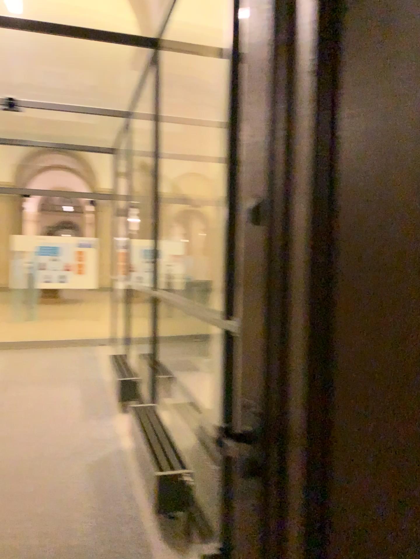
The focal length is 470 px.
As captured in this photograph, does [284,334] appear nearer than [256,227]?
Yes

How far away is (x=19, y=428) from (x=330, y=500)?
3626mm

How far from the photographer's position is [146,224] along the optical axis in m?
3.88

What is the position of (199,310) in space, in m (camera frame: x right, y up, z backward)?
(-0.05, -0.19, -2.35)

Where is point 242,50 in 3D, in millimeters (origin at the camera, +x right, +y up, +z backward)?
(68, 451, -942)

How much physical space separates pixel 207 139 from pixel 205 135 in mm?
40

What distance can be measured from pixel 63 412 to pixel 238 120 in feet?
12.2

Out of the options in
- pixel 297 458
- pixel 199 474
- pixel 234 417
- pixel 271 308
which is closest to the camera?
pixel 297 458

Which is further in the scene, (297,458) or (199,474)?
(199,474)

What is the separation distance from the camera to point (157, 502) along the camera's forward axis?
253 cm

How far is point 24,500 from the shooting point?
2.65 meters

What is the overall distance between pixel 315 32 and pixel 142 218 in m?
3.29

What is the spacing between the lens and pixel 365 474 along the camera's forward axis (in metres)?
0.62

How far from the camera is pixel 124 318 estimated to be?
4.09 meters

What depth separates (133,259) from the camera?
4039 mm

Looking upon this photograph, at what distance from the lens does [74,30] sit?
3719 millimetres

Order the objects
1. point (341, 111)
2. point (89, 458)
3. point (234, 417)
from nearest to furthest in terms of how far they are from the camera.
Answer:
1. point (341, 111)
2. point (234, 417)
3. point (89, 458)

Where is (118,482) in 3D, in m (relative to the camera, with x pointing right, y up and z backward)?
(-0.56, -1.29, -2.87)

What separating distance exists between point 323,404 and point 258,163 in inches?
17.9

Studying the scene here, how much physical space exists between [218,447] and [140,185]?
330 centimetres

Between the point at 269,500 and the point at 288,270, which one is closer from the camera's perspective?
the point at 288,270

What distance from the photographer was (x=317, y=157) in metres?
0.71

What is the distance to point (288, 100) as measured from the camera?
2.60 ft
